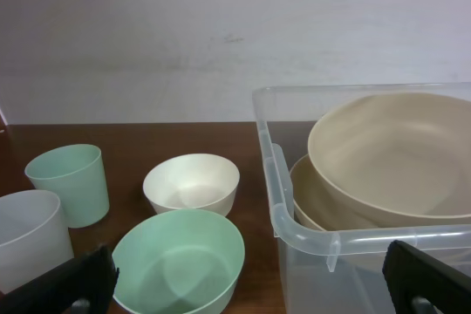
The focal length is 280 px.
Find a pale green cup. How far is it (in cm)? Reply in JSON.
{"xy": [76, 184], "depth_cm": 31.1}
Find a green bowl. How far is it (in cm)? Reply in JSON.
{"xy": [179, 254], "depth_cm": 30.5}
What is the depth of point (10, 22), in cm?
54.2
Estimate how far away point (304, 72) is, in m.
0.580
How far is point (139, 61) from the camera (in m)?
0.574
